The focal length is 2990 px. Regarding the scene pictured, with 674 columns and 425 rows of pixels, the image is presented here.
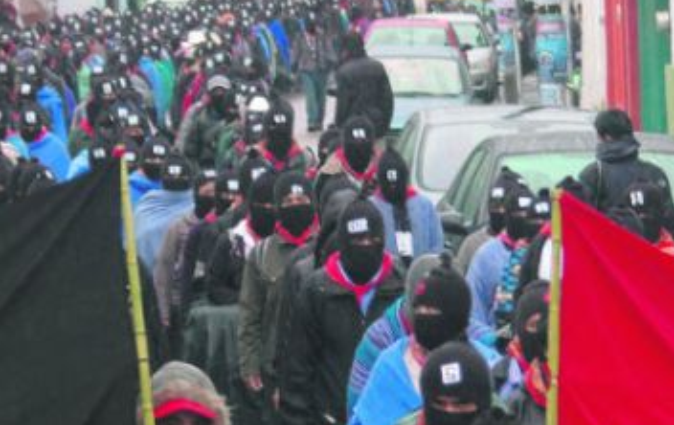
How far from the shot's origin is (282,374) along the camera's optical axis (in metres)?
11.6

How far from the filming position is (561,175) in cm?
1664

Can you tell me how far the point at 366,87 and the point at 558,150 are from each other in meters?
7.09

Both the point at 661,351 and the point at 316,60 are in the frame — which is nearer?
the point at 661,351

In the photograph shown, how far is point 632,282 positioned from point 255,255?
540cm

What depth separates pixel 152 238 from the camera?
48.5 feet

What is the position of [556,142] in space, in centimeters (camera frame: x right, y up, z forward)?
(126, 40, 1712)

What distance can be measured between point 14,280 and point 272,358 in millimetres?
4725

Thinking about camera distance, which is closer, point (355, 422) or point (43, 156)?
point (355, 422)

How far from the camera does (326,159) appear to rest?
17193mm

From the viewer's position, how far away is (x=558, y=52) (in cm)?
2840

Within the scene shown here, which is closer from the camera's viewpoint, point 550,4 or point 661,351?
point 661,351

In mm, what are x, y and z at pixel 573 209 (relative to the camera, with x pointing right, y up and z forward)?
(599, 7, 7571)

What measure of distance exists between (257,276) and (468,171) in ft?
14.4

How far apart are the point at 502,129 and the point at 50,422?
37.2ft

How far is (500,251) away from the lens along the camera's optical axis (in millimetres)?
12126

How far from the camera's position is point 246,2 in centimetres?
5215

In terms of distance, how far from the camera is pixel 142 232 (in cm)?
1483

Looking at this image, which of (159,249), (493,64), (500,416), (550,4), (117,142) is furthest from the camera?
(493,64)

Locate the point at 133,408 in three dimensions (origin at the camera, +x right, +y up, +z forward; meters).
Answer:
(-0.53, -0.51, 7.77)

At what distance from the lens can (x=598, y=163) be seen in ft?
50.3

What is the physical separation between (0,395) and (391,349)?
2102 millimetres

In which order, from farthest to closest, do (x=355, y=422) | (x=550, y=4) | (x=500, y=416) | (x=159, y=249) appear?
1. (x=550, y=4)
2. (x=159, y=249)
3. (x=355, y=422)
4. (x=500, y=416)
